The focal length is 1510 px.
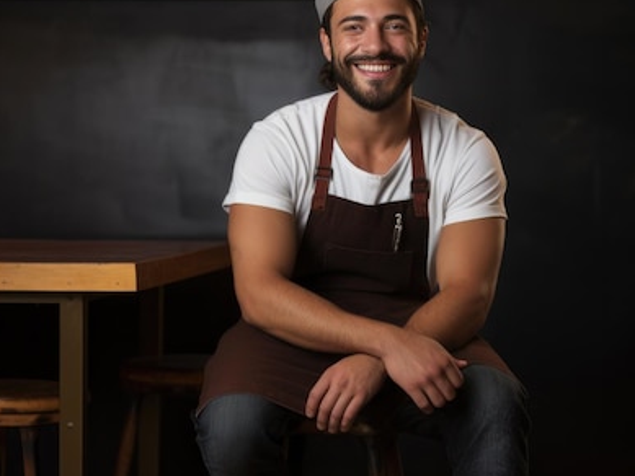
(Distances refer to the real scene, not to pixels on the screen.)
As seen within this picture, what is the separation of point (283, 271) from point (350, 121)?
1.17 ft

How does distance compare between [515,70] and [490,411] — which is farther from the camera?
[515,70]

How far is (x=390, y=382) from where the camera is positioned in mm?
2849

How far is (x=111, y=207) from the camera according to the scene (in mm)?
3859

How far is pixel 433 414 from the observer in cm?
280

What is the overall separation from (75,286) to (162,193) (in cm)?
123

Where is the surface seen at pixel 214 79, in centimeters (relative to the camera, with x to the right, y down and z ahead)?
(-26, -40, 382)

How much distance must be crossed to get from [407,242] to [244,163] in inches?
14.7

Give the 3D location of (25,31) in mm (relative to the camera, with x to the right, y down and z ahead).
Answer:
(-742, -524, 3841)

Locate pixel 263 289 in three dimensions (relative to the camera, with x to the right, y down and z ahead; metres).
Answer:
(-0.11, 0.10, 2.94)

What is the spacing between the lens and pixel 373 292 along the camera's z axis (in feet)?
10.3

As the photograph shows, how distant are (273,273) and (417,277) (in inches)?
13.6

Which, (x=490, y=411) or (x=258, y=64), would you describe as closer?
(x=490, y=411)

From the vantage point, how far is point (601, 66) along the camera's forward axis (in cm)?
378

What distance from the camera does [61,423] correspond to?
2713 mm

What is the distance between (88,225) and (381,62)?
3.63ft

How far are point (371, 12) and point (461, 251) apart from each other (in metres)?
0.52

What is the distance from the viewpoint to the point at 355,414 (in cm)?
274

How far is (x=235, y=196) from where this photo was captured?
3.05m

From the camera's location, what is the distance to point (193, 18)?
12.5ft

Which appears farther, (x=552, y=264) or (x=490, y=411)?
(x=552, y=264)
